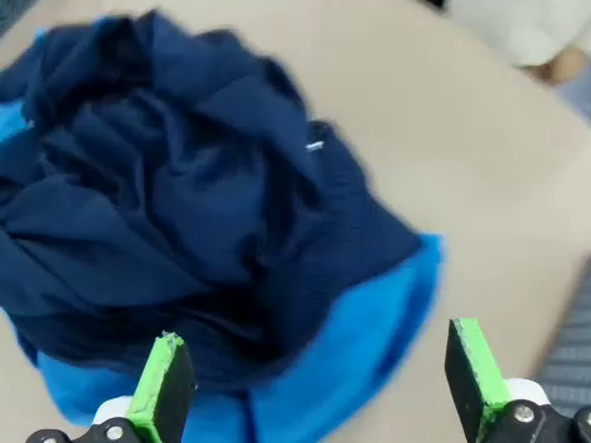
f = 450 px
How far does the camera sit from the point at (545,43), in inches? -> 20 in, roughly.
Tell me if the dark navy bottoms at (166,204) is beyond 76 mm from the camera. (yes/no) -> Yes.
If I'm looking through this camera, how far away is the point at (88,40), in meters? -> It's roughly 0.19 m from the lens.
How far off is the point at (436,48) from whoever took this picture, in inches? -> 16 in or so.
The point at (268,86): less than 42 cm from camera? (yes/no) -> Yes.
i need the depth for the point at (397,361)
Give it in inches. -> It's 11 in away.
